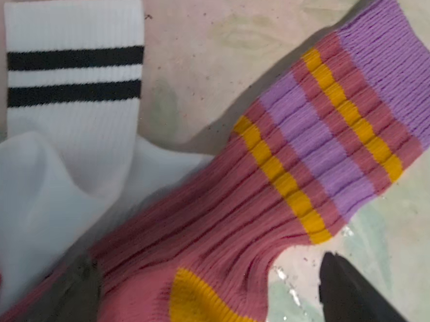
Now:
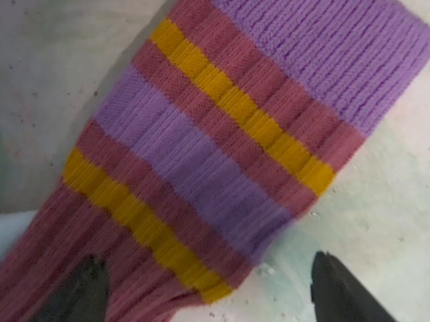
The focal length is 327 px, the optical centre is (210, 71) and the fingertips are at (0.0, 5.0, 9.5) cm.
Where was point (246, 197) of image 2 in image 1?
[349, 173]
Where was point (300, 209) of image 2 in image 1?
[380, 188]
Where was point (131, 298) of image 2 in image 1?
[266, 228]
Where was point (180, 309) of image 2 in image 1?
[292, 245]
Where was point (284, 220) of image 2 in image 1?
[370, 194]
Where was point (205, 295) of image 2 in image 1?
[312, 237]
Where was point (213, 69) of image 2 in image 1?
[337, 86]
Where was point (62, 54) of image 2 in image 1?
[231, 55]
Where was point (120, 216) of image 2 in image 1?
[265, 170]
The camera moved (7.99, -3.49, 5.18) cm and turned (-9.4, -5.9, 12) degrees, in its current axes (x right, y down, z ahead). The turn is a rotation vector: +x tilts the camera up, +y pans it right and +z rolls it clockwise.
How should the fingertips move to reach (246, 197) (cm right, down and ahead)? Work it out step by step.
In image 1: (349, 173)
Lens distortion: small
Without the rotation = (349, 173) rotated by (9.4, 5.9, -12) degrees = (399, 86)
Parallax in x = 399 − 246 = 153 px
Pixels from centre = 399 − 210 = 189 px
Depth = (focal length × move right − pixels from centre × move ahead) / parallax = (327 × 7.99 − 189 × 5.18) / 153 = (2612.73 − 979.02) / 153 = 1633.71 / 153 = 10.7 cm
Right of the camera ≈ 1.2 cm
Down from the camera ≈ 3.9 cm
Offset = (right, down, depth) − fingertips = (1.2, 3.9, 10.7) − (0.0, 5.0, 9.5) = (1.2, -1.1, 1.2) cm
If I closed now, would that point be between the fingertips? no
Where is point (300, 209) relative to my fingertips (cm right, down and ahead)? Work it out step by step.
In image 1: (380, 188)
Lens distortion: small
Without the rotation = (380, 188) rotated by (9.4, 5.9, -12) degrees = (434, 94)
Parallax in x = 434 − 300 = 134 px
Pixels from centre = 434 − 210 = 224 px
Depth = (focal length × move right − pixels from centre × move ahead) / parallax = (327 × 7.99 − 224 × 5.18) / 134 = (2612.73 − 1160.32) / 134 = 1452.41 / 134 = 10.8 cm
Right of the camera ≈ 3.0 cm
Down from the camera ≈ 4.2 cm
Offset = (right, down, depth) − fingertips = (3.0, 4.2, 10.8) − (0.0, 5.0, 9.5) = (3.0, -0.8, 1.3) cm
If I closed now, would that point be between the fingertips? maybe
